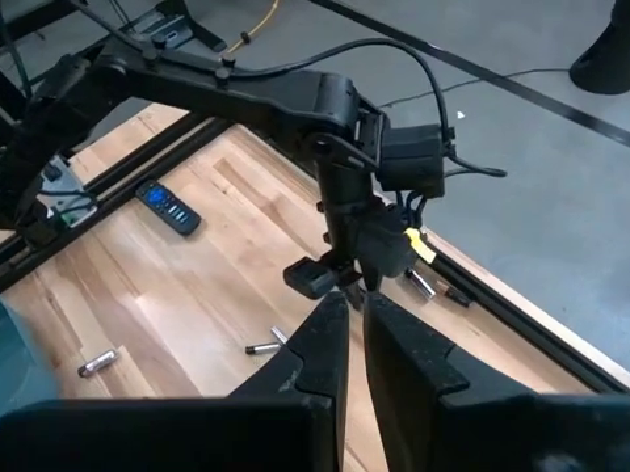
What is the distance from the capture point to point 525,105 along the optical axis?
1855 millimetres

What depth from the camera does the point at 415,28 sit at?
2.303m

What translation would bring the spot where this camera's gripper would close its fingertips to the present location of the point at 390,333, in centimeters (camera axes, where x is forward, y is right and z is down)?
(-2.9, 0.3, -0.1)

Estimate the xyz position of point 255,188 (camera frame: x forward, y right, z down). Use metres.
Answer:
(0.689, -0.096, -0.077)

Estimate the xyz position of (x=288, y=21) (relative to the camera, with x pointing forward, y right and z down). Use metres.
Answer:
(2.596, -0.164, -1.306)

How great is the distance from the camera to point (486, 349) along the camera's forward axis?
0.494 m

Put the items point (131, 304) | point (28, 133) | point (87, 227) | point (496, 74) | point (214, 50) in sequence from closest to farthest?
point (28, 133) < point (131, 304) < point (87, 227) < point (496, 74) < point (214, 50)

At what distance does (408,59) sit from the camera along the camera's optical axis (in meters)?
2.190

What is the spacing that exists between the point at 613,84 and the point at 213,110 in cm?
204.1

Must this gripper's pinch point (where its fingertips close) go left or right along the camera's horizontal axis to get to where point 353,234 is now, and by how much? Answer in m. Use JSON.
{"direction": "right", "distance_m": 0.030}

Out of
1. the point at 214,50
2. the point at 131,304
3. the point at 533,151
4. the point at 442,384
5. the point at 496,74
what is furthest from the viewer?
the point at 214,50

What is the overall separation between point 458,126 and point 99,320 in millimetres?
1675

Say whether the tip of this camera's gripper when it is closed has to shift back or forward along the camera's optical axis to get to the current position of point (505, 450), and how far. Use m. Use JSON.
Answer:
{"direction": "back", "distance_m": 0.067}

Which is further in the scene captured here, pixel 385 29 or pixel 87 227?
pixel 385 29

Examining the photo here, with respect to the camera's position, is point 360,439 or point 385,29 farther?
point 385,29

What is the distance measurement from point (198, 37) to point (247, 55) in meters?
0.407

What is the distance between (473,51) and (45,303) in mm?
2157

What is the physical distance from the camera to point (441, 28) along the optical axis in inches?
89.30

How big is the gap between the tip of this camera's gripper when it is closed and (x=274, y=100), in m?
0.308

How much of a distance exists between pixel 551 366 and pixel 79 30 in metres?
3.230

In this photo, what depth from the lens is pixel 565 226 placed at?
1504mm

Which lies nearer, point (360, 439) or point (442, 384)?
point (442, 384)

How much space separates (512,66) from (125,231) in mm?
1980

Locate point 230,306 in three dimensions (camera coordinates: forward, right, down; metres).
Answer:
(0.582, -0.115, 0.096)

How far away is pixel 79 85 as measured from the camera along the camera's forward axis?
38.3cm

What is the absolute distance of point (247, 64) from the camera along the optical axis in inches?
95.01

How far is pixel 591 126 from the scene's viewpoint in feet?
5.687
